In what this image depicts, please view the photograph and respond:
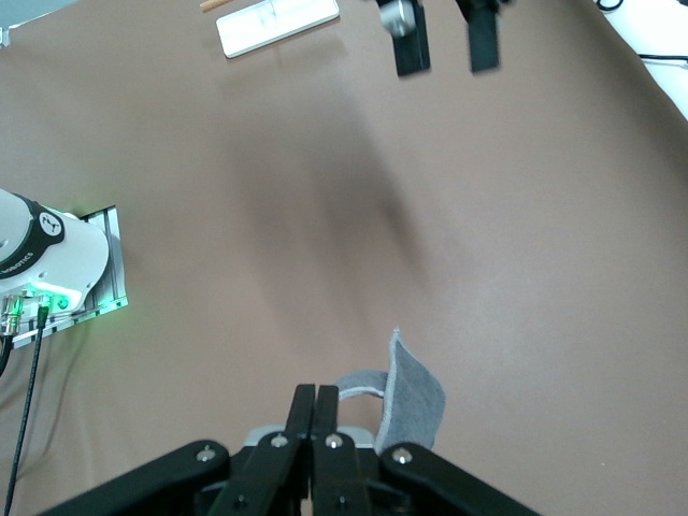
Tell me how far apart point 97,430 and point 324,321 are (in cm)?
37.9

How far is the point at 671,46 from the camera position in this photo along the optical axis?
26.47 inches

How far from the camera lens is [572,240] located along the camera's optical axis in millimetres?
599

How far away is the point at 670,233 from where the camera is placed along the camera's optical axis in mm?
579

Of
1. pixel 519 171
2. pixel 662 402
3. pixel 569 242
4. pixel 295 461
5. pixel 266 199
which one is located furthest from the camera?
pixel 266 199

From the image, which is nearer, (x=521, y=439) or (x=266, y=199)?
(x=521, y=439)

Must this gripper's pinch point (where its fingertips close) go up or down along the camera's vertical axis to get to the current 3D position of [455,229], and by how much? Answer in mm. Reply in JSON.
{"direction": "up", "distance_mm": 106}

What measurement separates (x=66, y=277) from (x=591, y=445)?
0.779m

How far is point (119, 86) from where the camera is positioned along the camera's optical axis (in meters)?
0.848

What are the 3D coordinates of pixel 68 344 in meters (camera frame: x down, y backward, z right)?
(0.139, -0.676, -0.457)

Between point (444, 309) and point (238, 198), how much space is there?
38.8cm

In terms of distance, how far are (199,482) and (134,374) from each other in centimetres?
62.4

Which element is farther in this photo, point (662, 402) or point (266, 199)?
point (266, 199)

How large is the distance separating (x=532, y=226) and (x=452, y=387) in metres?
0.265

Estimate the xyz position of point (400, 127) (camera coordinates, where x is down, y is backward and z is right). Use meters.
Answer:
(-0.225, -0.706, 0.091)

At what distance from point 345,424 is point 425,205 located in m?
0.346

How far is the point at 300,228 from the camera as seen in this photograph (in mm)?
674

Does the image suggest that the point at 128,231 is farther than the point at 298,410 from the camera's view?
Yes

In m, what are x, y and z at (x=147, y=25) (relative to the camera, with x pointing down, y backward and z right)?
(-0.509, -0.893, -0.431)

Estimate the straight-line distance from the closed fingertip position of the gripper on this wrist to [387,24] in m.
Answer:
0.330

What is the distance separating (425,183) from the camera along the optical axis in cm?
66.5

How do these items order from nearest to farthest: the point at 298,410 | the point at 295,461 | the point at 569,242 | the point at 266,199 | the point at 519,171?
1. the point at 295,461
2. the point at 298,410
3. the point at 569,242
4. the point at 519,171
5. the point at 266,199

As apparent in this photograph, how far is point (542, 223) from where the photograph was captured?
0.614m

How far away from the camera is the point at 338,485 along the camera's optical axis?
93 millimetres

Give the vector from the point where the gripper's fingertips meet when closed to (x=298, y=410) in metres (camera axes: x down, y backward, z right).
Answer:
(-0.009, 0.025, -0.005)

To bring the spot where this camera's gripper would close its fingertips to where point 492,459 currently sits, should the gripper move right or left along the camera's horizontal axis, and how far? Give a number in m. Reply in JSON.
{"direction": "right", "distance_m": 0.196}

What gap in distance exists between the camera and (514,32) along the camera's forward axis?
732 mm
